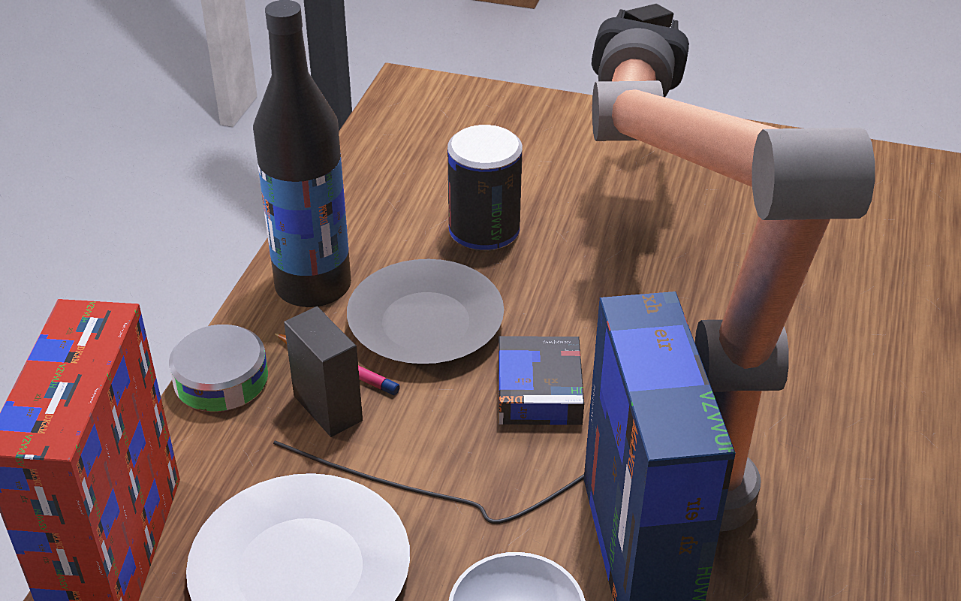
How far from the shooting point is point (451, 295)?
4.050ft

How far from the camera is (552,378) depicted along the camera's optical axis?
1115mm

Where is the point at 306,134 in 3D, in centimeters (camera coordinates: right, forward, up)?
(-15.2, 110.4, 14.5)

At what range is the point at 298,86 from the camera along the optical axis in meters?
1.091

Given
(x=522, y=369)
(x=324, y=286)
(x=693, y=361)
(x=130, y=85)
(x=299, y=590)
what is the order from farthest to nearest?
(x=130, y=85)
(x=324, y=286)
(x=522, y=369)
(x=299, y=590)
(x=693, y=361)

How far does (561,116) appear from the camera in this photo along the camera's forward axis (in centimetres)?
148.2

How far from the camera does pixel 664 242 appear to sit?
4.285 feet

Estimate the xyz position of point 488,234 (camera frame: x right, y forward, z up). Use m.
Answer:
(0.008, 1.275, 0.066)

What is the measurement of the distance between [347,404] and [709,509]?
14.27 inches

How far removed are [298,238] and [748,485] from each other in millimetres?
463

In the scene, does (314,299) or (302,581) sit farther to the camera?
(314,299)

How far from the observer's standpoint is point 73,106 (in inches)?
124.35

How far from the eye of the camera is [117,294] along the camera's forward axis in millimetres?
2622

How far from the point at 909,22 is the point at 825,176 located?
3027 millimetres

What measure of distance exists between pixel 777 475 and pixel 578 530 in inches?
7.17

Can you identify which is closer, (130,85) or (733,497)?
(733,497)

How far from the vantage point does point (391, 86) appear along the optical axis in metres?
1.531
